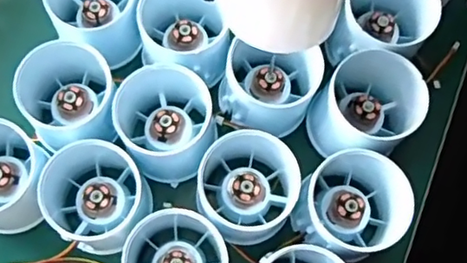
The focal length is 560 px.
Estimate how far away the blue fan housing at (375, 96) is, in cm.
31.3
